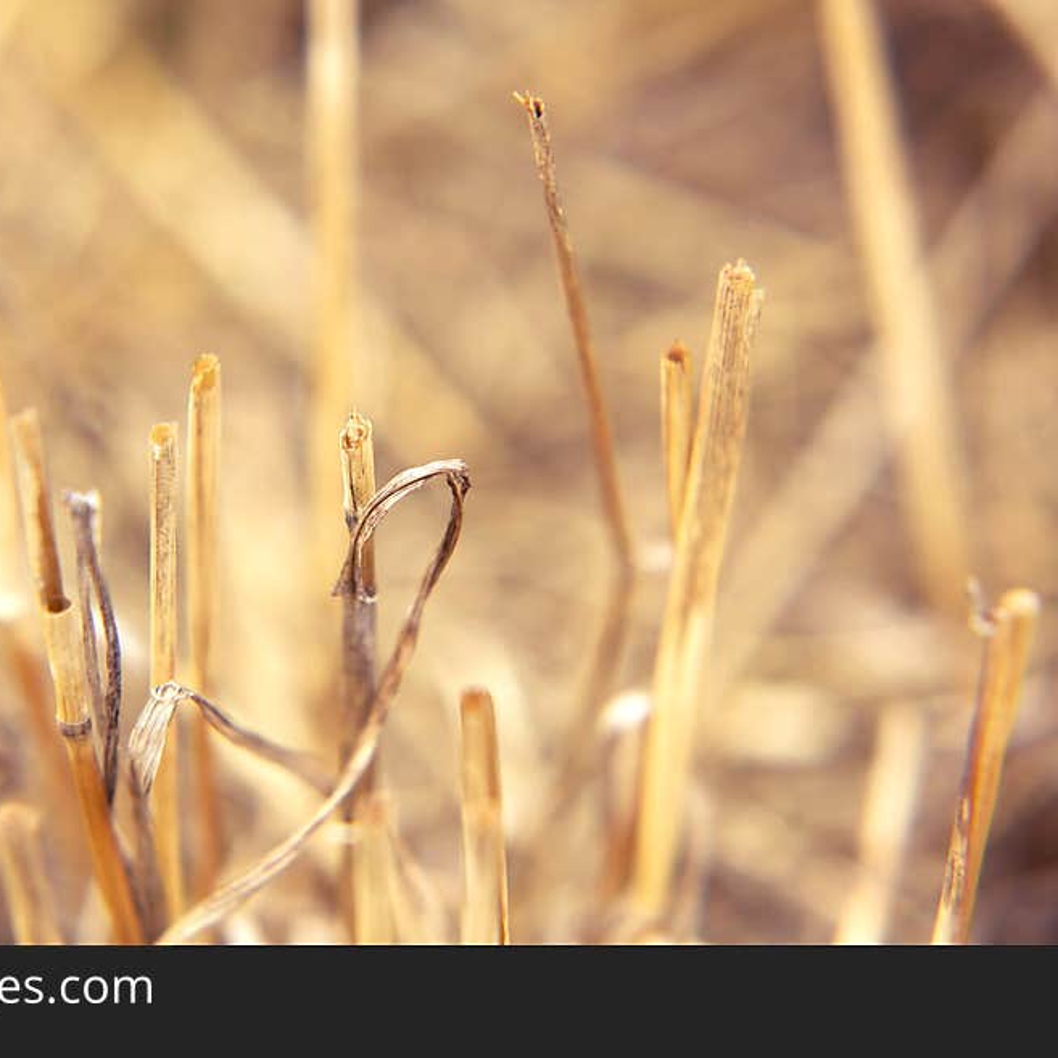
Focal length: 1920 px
1. Camera distance of the dry straw at 696,585? Answer in a sentence.
It's 21.9 centimetres away.
2. Camera distance of the twisted dry leaf at 377,706? Answer in a sentence.
It's 20.7 centimetres away.
3. Camera distance of the point at 363,712? Answer in a sentence.
It's 21.2 centimetres away.
4. Camera distance of the point at 61,632? Answer in a sentence.
It's 19.6 centimetres away.
